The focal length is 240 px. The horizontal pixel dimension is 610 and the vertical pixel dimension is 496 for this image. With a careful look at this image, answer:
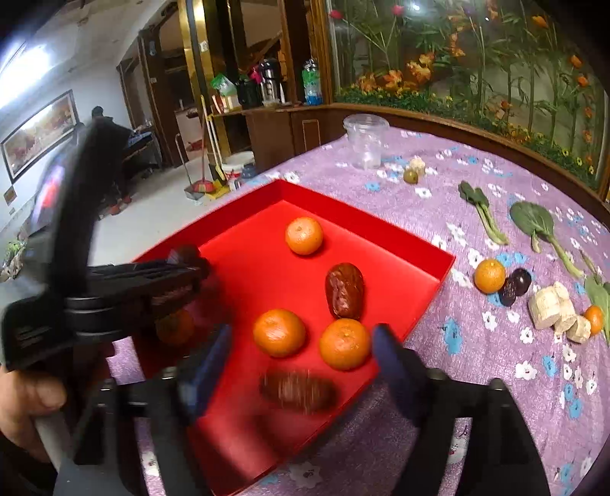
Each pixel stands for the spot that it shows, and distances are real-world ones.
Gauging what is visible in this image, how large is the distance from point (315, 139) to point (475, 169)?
1200mm

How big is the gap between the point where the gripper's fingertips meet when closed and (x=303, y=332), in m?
0.024

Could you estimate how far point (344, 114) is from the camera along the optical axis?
1.172 m

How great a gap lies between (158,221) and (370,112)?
6.402 ft

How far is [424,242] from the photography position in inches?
7.17

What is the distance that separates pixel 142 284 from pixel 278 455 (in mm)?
121

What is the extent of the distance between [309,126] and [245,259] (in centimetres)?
136.7

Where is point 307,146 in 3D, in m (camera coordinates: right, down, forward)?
(0.038, -0.765, 1.395)

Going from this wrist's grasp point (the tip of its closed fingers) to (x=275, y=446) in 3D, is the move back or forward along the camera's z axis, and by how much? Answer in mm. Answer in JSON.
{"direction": "back", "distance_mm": 19}

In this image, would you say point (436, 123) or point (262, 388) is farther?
point (436, 123)

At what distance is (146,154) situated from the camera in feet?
9.684

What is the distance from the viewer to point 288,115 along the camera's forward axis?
122.5 cm

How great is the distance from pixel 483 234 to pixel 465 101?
1.151 m

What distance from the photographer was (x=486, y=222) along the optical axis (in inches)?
9.23

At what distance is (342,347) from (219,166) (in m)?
2.165

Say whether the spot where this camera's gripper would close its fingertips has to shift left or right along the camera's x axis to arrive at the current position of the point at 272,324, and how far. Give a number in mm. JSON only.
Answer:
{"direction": "left", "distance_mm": 20}

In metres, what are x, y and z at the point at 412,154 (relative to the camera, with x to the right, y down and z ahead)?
(0.232, -0.228, 0.413)

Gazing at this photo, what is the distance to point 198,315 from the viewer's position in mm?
187

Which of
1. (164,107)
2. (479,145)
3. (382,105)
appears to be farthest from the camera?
(164,107)

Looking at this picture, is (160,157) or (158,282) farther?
(160,157)

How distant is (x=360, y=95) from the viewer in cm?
108.4

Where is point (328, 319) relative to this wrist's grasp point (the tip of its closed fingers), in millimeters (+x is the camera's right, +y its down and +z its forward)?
(19, 6, 45)

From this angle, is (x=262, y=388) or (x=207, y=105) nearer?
(x=262, y=388)

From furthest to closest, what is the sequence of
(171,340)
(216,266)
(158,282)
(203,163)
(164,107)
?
(164,107) > (203,163) > (216,266) > (171,340) > (158,282)

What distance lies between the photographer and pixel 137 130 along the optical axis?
3009mm

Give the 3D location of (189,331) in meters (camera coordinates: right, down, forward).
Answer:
(-0.088, 0.053, 0.163)

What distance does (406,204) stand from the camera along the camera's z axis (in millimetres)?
275
